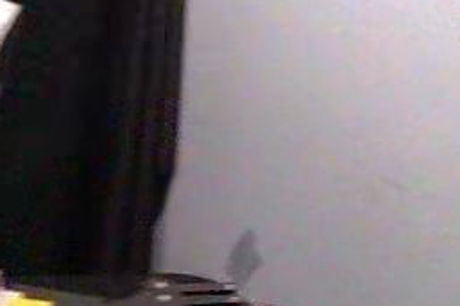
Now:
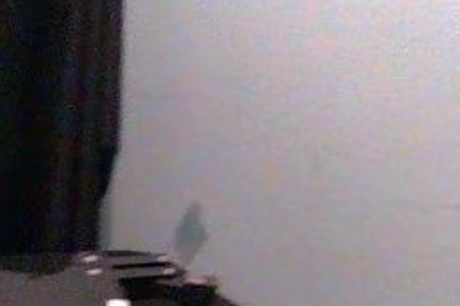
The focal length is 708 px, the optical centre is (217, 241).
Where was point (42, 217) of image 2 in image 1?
[99, 237]
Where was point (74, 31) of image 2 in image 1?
[137, 59]
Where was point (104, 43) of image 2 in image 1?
[165, 71]
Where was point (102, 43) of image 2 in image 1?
[164, 71]
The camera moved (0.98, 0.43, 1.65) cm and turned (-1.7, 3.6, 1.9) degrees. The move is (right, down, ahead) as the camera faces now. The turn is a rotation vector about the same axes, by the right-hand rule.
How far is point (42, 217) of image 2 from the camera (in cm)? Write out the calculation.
Match in image 1: (99, 237)
Lens distortion: small
Corrected for the turn = (99, 237) rotated by (1.7, -3.6, -1.9) degrees = (52, 221)
Parallax in x = 52 − 42 = 10 px
Pixels from centre = 52 − 217 = -165 px
Depth = (focal length × move right − pixels from centre × move ahead) ÷ parallax = (708 × 0.98 − (-165) × 1.65) ÷ 10 = (693.84 − (-272.25)) ÷ 10 = 966.09 ÷ 10 = 96.6 cm
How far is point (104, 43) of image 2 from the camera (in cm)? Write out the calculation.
Match in image 1: (165, 71)
Lens distortion: small
Corrected for the turn = (165, 71) rotated by (1.7, -3.6, -1.9) degrees = (113, 50)
Parallax in x = 113 − 104 = 9 px, too small to triangulate
Depth by eye ≈ 90.4 cm
